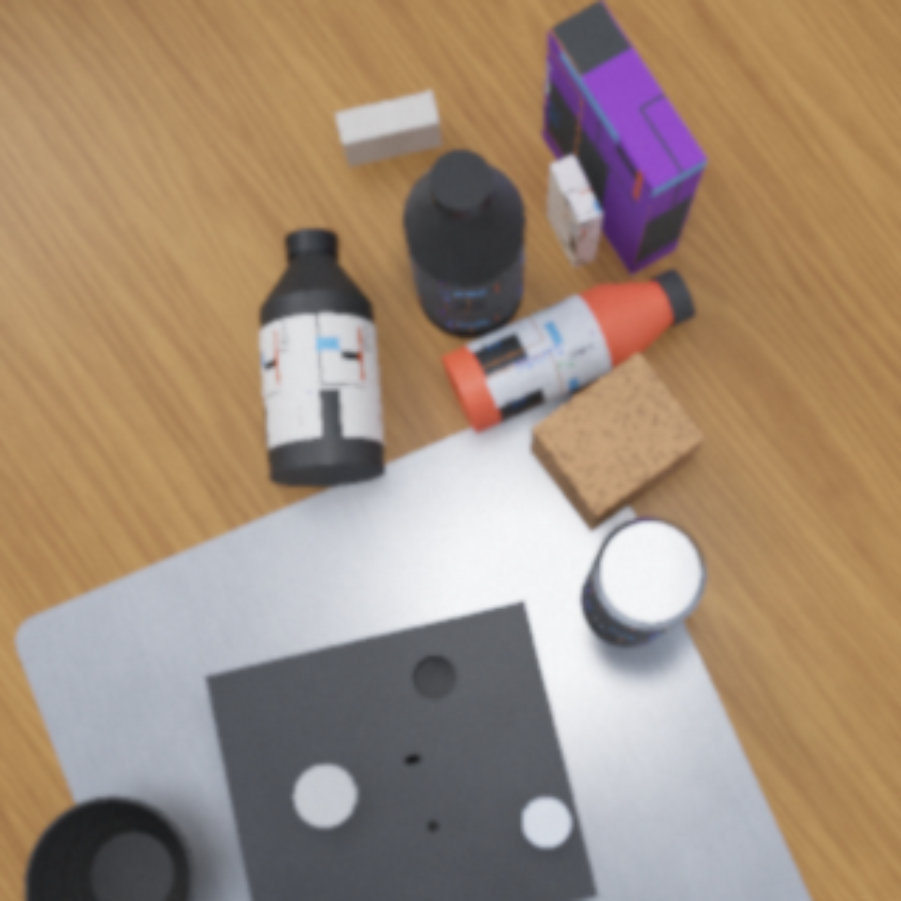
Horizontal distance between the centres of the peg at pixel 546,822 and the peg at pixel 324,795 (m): 0.111
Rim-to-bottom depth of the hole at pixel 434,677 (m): 0.018
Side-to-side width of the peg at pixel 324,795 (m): 0.030
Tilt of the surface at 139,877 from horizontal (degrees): 0
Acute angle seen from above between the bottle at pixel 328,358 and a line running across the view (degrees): 85
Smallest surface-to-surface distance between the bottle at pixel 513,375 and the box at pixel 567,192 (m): 0.022
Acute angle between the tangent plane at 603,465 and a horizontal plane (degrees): 0
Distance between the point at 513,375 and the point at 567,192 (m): 0.101
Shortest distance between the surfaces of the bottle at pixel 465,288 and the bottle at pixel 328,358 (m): 0.026
